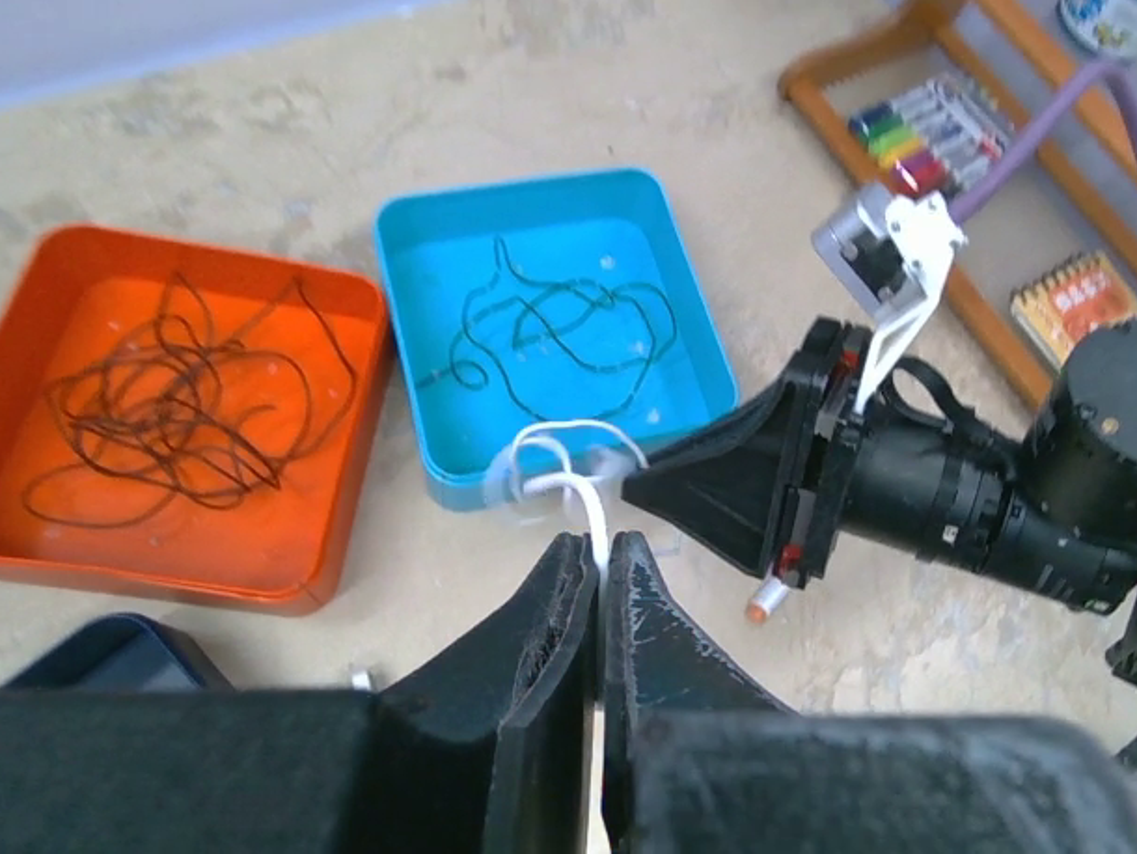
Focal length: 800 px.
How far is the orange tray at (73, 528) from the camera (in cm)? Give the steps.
Physical span ≈ 19.3 cm
Edges: (117, 592), (189, 243)
Apparent span = sqrt((189 - 117)^2 + (592 - 243)^2) = 356 px
Depth = focal length * physical span / apparent span = 800 * 19.3 / 356 = 43.4 cm
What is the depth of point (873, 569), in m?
0.51
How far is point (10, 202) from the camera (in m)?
0.49
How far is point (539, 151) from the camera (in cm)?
58.2
